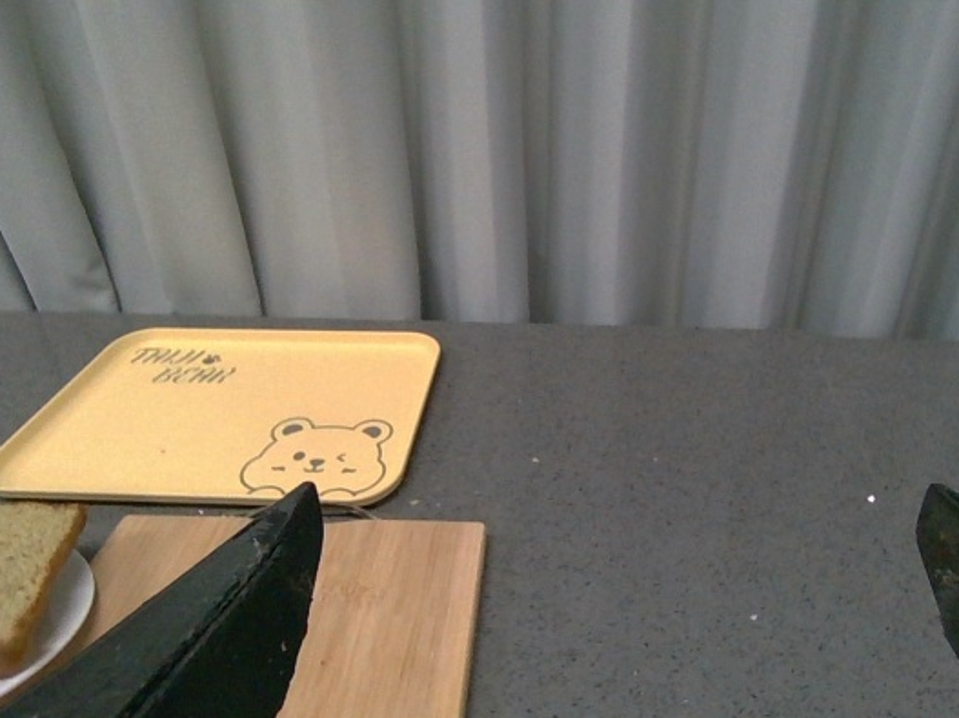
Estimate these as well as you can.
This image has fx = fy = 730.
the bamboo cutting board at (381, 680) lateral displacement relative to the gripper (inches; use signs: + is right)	-4
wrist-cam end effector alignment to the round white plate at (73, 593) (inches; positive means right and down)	[-11, 10]
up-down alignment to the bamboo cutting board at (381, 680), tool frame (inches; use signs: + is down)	10
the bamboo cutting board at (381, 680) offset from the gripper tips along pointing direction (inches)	6
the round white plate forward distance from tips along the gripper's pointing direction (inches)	8
